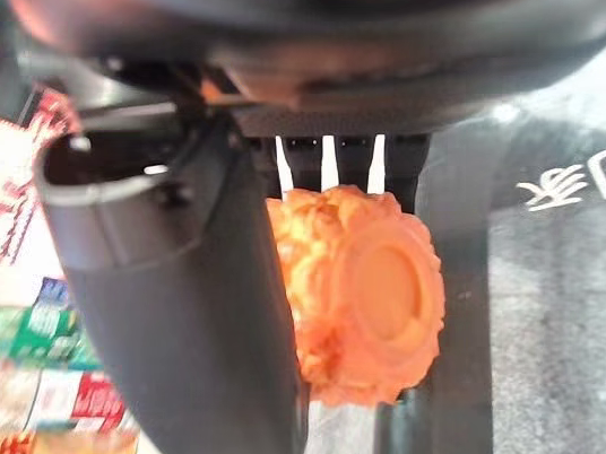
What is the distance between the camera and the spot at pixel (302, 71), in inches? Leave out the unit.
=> 2.0
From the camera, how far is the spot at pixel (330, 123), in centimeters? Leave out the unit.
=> 7.3
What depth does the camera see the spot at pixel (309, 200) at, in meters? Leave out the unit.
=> 0.116
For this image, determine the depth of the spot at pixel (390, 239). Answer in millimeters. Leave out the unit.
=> 110
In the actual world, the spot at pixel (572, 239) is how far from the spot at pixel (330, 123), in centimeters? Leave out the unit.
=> 10.6
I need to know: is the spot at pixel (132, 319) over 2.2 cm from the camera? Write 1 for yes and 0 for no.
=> 1
